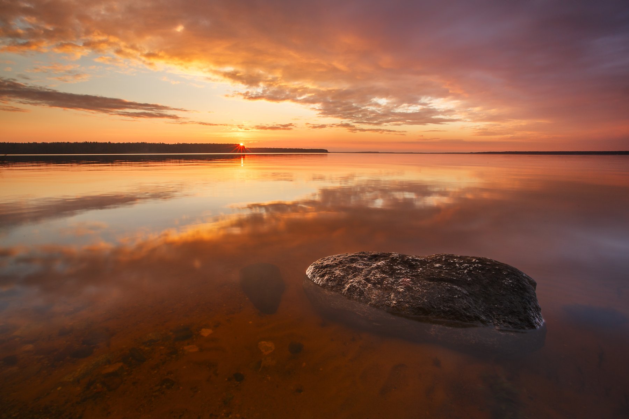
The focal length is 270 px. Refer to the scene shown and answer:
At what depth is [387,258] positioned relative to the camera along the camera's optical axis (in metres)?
5.29

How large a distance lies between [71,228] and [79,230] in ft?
1.22

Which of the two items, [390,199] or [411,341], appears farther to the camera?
[390,199]

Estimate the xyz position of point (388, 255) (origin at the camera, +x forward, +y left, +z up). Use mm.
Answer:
(5434, -1472, -930)

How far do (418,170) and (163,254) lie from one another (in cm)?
3059

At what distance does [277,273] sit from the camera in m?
5.57

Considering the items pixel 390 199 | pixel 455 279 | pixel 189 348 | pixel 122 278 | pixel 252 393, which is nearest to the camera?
pixel 252 393

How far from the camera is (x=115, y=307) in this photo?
4246mm

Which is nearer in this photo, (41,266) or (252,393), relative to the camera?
(252,393)

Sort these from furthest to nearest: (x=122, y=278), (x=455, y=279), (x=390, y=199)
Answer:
(x=390, y=199), (x=122, y=278), (x=455, y=279)

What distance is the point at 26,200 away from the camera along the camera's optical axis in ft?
39.4

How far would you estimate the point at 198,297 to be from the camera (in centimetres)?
459

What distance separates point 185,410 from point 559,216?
13.1 meters

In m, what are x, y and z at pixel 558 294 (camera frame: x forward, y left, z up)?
(4.84, -4.36, -1.52)

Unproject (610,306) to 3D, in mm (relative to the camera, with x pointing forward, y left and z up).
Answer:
(4426, -4823, -1584)

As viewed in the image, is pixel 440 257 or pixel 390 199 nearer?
pixel 440 257

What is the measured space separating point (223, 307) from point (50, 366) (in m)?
2.00

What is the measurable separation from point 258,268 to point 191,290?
4.50ft

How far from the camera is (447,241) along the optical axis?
297 inches

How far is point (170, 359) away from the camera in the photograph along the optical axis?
3.23 metres

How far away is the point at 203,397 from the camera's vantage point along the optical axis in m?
2.78

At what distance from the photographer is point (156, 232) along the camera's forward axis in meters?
7.82

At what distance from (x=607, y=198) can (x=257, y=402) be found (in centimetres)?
1939
